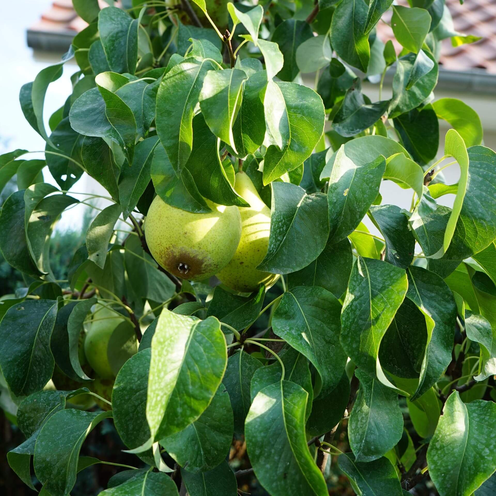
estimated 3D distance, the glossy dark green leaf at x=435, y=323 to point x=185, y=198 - 19.8 centimetres
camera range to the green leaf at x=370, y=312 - 52.4 centimetres
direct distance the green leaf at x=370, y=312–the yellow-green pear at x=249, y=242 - 12.0 centimetres
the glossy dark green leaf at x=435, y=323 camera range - 55.7 centimetres
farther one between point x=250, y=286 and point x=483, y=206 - Point x=250, y=286
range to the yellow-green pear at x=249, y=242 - 59.9 centimetres
